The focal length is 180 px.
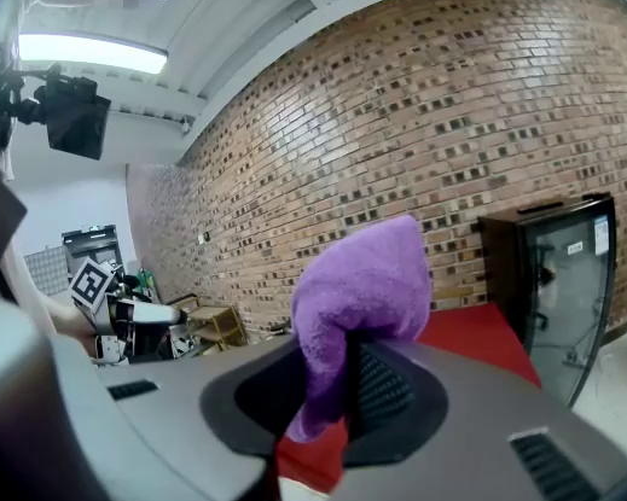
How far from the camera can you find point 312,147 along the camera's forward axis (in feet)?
3.141

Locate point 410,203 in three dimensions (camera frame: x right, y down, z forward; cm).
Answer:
(45.8, -22.0, 77.2)

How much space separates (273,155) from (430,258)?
1.130 m

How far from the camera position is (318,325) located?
0.091m

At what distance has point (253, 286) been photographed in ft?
4.965

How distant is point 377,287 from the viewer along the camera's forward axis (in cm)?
9.2

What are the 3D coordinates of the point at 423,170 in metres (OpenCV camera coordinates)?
(0.507, -0.365, 0.702)

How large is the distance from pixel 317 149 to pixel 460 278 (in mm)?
1029

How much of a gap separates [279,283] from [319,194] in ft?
2.316

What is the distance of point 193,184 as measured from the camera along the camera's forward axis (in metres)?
1.727

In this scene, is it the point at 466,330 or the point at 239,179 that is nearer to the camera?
the point at 466,330

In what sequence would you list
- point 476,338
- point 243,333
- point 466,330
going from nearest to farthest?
point 476,338, point 466,330, point 243,333

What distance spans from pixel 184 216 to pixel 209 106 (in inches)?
51.25

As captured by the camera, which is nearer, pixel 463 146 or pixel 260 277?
pixel 463 146

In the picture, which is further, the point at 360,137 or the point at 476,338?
the point at 360,137

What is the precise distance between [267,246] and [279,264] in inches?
6.33

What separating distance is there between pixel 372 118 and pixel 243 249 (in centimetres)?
130.8

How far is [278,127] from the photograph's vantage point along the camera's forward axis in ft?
3.414

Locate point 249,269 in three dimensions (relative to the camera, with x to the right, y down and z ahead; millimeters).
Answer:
(-534, 164, 1485)

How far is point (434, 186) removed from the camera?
696 millimetres

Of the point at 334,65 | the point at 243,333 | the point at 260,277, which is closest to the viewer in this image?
the point at 334,65

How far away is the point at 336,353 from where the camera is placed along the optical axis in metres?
0.089

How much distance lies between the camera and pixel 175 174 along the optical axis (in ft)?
6.481
